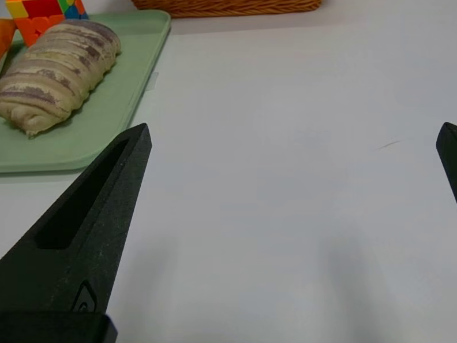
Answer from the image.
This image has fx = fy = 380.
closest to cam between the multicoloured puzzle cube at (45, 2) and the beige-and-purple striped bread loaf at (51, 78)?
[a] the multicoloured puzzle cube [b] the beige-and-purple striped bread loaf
b
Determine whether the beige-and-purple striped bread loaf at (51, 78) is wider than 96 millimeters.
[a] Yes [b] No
b
